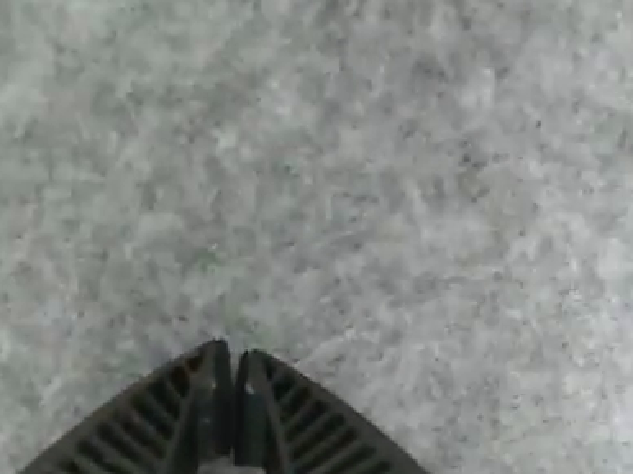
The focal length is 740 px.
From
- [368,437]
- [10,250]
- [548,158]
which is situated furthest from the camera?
[548,158]

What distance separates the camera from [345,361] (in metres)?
0.134

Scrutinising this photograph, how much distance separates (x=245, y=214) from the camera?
5.22 inches

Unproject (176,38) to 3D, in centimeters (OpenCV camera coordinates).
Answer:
(-2.5, -3.5, 13.2)

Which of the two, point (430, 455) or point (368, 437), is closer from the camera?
point (368, 437)

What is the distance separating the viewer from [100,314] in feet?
0.416

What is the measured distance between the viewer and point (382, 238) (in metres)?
0.137

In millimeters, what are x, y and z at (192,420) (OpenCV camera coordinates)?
(-19, 28, 110)

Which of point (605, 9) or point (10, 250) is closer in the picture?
point (10, 250)

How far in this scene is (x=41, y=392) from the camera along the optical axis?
124mm

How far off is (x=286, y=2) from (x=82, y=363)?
0.074 m

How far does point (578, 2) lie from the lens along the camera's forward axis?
0.148 meters

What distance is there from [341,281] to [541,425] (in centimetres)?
4.7

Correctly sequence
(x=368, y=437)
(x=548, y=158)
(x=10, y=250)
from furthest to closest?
(x=548, y=158)
(x=10, y=250)
(x=368, y=437)

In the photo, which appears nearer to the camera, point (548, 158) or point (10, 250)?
point (10, 250)

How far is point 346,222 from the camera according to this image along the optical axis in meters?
0.136

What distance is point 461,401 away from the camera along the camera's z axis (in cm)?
13.8

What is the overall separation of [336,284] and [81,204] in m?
0.047

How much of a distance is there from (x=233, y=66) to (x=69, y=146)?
0.032 m

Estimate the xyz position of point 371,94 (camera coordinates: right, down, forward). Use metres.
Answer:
(0.010, -0.027, 0.139)

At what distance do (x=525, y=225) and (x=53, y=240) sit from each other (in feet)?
0.286

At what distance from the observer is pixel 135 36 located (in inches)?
5.15

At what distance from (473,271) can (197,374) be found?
0.056 metres
